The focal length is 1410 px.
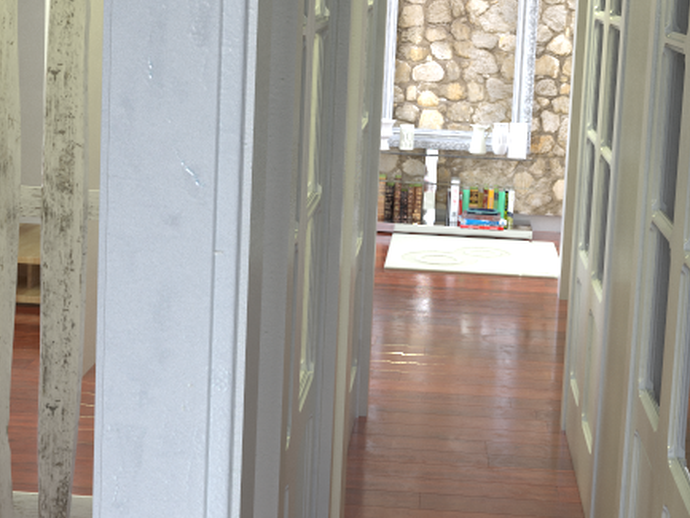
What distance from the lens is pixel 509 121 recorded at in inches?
377

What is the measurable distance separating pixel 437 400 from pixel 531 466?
0.79 m

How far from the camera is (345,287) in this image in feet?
13.6

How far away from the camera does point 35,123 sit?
306 inches

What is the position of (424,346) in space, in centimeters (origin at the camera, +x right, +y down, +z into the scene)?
(38, 41, 667)

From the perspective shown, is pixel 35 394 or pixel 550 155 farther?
pixel 550 155

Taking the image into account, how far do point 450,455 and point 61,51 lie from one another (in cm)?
211

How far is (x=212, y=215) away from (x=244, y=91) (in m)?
0.11

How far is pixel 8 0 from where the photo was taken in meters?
4.10

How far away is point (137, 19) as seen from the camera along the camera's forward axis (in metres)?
1.20

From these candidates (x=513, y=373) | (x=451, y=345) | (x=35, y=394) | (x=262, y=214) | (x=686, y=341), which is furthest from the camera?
(x=451, y=345)

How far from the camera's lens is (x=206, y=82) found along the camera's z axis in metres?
1.21

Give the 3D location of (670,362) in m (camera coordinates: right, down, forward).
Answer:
(0.71, 0.23, 3.08)

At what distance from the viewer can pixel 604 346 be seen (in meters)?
4.31

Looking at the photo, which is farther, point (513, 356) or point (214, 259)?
point (513, 356)

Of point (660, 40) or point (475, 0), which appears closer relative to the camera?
point (660, 40)

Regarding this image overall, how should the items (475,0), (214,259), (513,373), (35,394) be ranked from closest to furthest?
(214,259), (35,394), (513,373), (475,0)

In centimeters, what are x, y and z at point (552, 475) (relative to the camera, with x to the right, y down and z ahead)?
(74, 77, 505)

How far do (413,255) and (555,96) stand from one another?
170 centimetres

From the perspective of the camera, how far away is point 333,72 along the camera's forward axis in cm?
355

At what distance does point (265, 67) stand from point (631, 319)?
252cm

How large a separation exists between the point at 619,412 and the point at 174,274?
9.31 feet

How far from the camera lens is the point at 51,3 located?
409 cm
